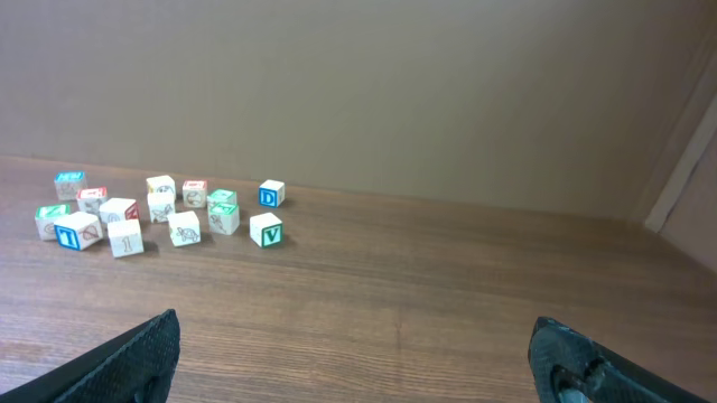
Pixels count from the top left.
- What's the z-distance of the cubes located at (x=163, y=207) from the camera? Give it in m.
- 0.47m
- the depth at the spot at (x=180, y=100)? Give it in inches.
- 23in
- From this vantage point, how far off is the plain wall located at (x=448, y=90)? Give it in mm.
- 561mm
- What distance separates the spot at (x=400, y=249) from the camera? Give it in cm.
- 48cm
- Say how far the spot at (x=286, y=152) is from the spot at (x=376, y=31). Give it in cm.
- 24cm
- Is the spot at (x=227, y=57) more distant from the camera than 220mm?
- yes
